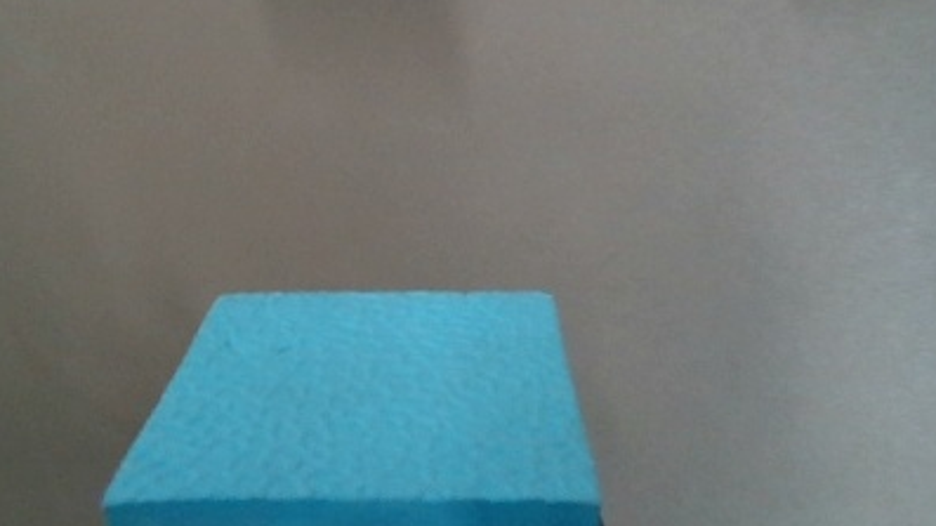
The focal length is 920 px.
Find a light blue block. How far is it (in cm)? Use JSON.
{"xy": [352, 503], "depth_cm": 10.3}
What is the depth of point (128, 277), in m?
0.37
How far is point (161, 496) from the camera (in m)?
0.11
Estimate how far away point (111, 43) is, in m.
0.33
